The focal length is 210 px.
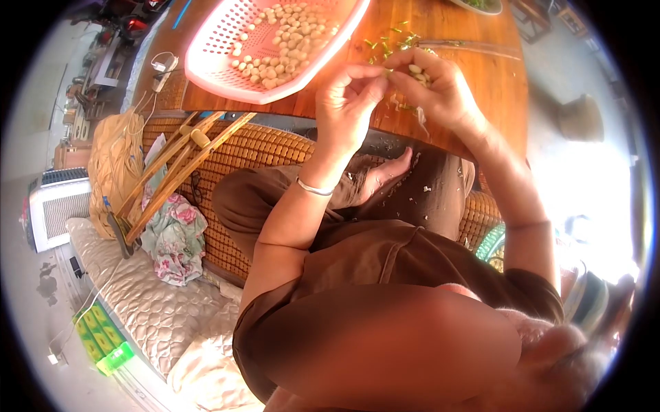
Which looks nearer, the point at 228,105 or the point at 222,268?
the point at 228,105

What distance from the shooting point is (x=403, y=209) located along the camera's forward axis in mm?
452

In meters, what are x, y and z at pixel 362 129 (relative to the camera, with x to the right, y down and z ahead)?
(0.047, -0.099, 0.233)

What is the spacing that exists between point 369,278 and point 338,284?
0.133 feet

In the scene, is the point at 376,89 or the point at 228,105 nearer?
the point at 376,89

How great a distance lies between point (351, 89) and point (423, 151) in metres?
0.326

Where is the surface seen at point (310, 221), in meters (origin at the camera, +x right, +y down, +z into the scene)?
(-0.019, 0.013, 0.341)

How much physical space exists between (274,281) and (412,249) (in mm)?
203

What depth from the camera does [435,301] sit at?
207 millimetres

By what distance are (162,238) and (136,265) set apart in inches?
9.06

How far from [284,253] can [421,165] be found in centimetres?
38.0

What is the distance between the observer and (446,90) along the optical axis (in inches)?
6.42

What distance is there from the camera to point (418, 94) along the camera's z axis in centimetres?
18.2

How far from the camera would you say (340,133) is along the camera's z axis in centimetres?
22.9

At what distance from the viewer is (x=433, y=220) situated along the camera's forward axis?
1.361ft

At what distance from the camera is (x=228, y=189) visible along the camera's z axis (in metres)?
0.405

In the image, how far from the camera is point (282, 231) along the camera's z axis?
13.49 inches

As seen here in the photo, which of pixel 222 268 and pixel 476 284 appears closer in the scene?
pixel 476 284

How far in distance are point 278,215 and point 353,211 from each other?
24.8 cm

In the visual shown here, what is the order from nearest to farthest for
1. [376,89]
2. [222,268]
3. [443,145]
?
[376,89], [443,145], [222,268]

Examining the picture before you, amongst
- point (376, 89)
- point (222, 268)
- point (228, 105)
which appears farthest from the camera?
point (222, 268)

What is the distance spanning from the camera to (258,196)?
412 mm

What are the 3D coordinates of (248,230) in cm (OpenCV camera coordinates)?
(-15.8, 3.8, 43.5)
